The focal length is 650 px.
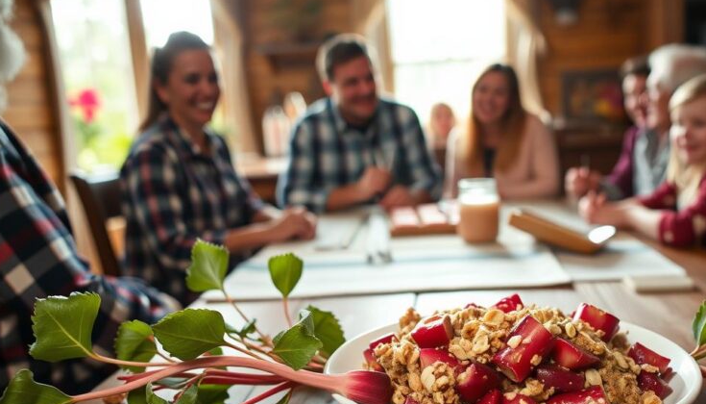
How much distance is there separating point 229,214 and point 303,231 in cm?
48

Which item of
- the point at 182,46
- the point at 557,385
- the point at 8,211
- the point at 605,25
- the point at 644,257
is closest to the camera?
the point at 557,385

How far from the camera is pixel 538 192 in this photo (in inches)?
88.1

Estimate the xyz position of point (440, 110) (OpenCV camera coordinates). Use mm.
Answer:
(494, -517, 3632)

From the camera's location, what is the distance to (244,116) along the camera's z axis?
4562 mm

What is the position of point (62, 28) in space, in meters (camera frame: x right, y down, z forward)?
(-1.58, -0.95, 3.68)

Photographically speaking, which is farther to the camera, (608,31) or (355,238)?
(608,31)

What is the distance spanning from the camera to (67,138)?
11.2ft

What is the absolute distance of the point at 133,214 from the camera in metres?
1.76

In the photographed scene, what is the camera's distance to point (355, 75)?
7.70 ft

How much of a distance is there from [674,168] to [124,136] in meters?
3.09

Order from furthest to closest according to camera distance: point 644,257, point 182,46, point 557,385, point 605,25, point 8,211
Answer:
1. point 605,25
2. point 182,46
3. point 644,257
4. point 8,211
5. point 557,385

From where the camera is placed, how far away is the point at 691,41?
3.74 m

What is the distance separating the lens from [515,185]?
2.37 metres

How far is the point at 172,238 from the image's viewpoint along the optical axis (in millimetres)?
1696

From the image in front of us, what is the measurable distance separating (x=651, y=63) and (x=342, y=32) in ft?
7.77

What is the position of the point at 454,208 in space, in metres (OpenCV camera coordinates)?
(0.30, 0.02, 1.88)

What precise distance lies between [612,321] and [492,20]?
4161 millimetres

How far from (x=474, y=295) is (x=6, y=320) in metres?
0.75

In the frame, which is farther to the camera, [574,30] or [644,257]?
[574,30]

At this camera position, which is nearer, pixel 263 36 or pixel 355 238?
pixel 355 238

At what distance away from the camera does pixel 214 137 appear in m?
2.16

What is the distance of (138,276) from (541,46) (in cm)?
324
